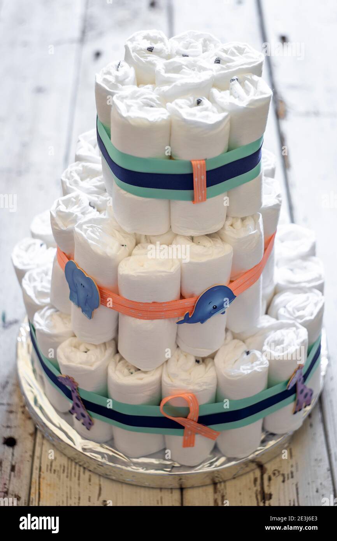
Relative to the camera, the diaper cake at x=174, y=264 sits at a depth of 0.92 meters.
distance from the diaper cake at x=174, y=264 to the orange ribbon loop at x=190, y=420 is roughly 0.17 meters
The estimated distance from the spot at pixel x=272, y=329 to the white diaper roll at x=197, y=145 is 0.25 meters.
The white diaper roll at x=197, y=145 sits 0.87 meters from the camera.
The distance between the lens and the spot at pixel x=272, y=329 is 1.03 meters.
